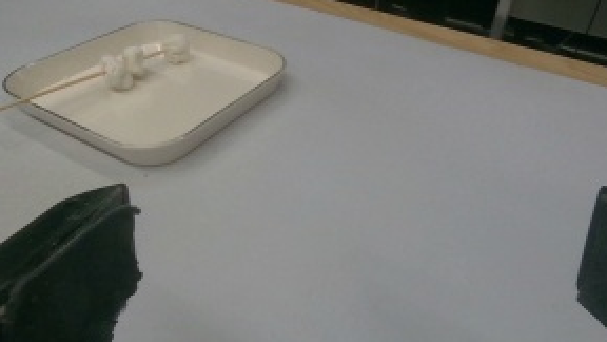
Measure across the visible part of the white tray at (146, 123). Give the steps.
Physical size ≈ 15.5 cm
Opposite edges: (59, 128), (263, 49)
Size in pixels = √((263 − 59)² + (128 − 49)²) = 219 px
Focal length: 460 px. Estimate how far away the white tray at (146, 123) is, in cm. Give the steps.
Distance from the camera = focal length × physical size ÷ size in pixels = 460 × 15.5 ÷ 219 = 32.6 cm
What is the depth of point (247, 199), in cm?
24.5
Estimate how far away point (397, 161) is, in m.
0.277
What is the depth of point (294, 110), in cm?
31.8
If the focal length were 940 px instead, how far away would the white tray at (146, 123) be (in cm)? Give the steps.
Distance from the camera = focal length × physical size ÷ size in pixels = 940 × 15.5 ÷ 219 = 66.5 cm
